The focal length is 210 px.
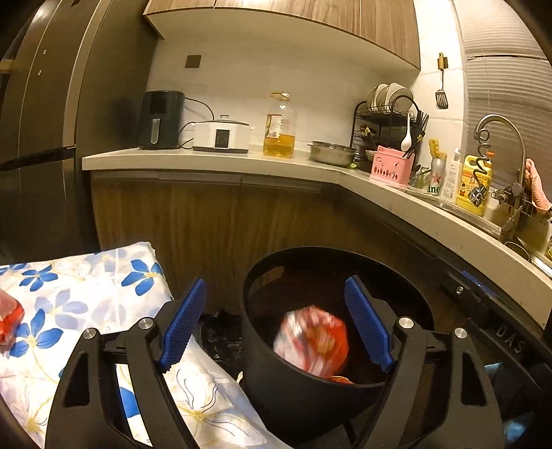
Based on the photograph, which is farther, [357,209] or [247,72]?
[247,72]

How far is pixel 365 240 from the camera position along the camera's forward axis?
0.579 m

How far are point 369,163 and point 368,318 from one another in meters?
1.198

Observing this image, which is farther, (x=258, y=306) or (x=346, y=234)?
(x=346, y=234)

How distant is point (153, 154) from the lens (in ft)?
1.932

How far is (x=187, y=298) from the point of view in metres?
0.088

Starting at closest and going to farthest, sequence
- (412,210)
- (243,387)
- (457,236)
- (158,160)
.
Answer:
(243,387) < (457,236) < (412,210) < (158,160)

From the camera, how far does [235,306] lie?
891 millimetres

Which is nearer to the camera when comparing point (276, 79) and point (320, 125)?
point (276, 79)

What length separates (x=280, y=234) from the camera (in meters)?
0.787

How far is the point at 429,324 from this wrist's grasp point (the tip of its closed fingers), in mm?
188

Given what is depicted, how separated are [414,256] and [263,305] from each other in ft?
1.101

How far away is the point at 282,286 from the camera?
0.302 m

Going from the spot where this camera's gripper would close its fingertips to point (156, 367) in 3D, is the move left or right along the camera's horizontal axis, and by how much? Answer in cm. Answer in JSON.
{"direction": "left", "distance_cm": 3.8}

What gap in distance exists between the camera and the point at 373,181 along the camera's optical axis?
58.7 centimetres

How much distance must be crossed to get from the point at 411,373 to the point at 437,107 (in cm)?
123.4

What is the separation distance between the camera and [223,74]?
965mm

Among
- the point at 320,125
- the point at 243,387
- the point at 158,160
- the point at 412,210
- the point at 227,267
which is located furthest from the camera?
the point at 320,125

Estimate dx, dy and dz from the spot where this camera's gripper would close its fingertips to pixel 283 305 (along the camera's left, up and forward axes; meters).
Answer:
(-0.014, -0.085, 0.176)

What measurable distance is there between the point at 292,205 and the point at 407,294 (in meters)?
0.555

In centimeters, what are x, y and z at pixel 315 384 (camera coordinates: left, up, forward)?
(-2.8, -10.9, 11.5)

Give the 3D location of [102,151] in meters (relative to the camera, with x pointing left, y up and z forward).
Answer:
(0.733, 0.320, 0.650)

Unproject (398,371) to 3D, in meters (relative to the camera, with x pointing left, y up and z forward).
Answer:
(-0.040, -0.047, 0.048)

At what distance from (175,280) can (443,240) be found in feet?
2.894

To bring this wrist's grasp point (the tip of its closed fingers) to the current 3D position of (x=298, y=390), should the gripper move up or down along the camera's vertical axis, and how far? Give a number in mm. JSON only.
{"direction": "down", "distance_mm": 93}

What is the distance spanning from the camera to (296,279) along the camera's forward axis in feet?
1.020

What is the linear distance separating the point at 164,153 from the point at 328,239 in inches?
27.16
